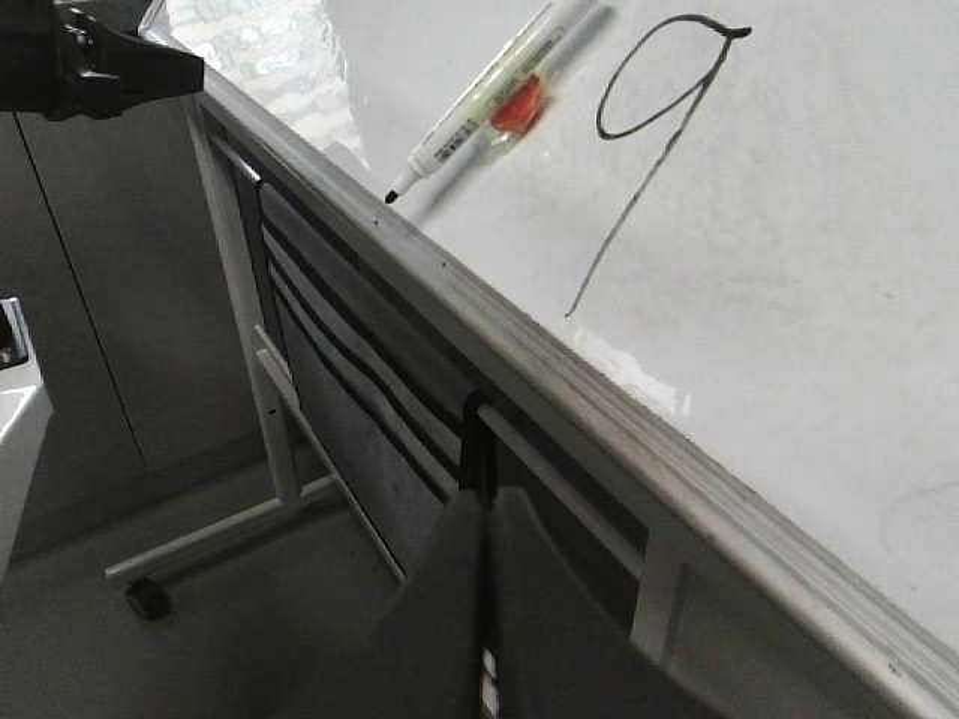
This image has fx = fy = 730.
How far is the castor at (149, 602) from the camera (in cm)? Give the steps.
Real span: about 7.8 cm
Edge pixels: (135, 580), (161, 619)
Apparent span = sqrt((161 - 135)^2 + (619 - 580)^2) = 47 px
Depth = focal length * real span / apparent span = 730 * 7.8 / 47 = 121.1 cm
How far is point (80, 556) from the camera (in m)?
1.32
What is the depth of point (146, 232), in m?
1.04
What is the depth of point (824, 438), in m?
0.21
